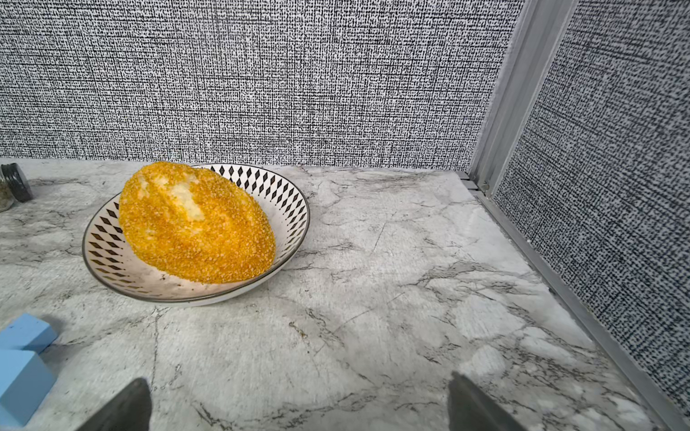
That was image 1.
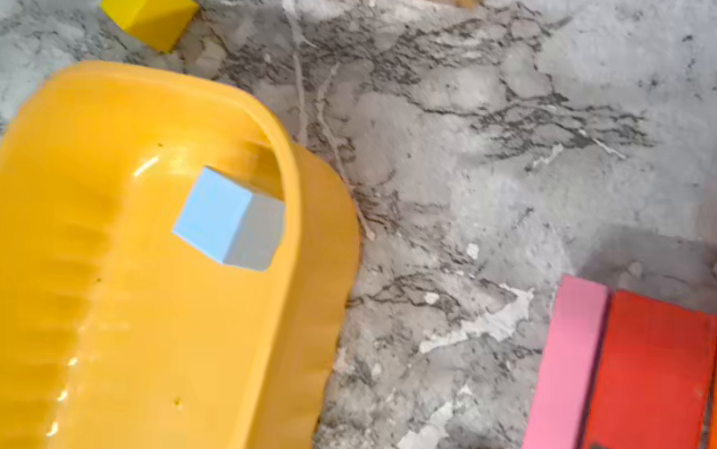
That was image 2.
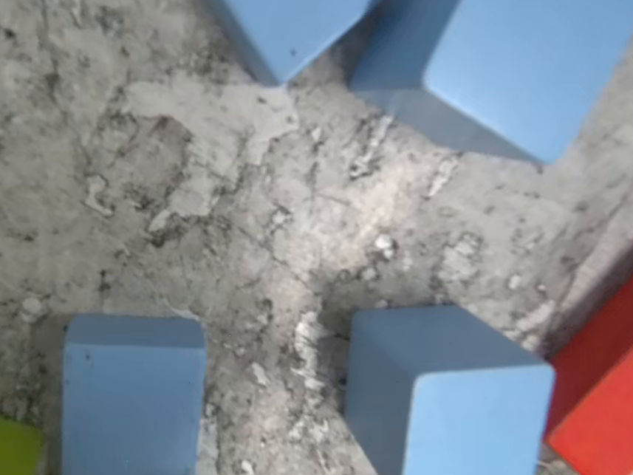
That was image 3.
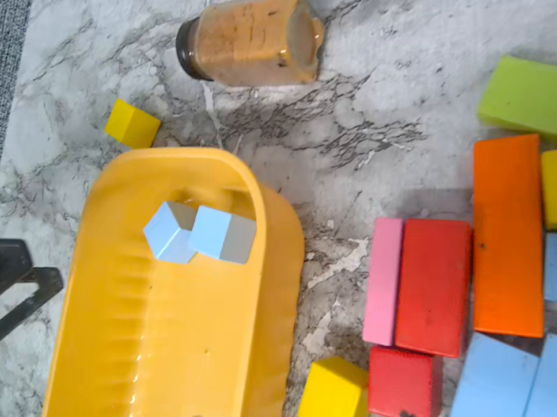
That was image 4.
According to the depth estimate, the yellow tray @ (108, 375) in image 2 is 0.32 m from the camera.
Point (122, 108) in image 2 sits 0.28 m from the camera.
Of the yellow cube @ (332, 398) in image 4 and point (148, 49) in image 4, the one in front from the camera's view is the yellow cube @ (332, 398) in image 4.
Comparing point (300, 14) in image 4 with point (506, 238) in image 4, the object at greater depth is point (300, 14) in image 4.
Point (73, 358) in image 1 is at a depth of 0.19 m.
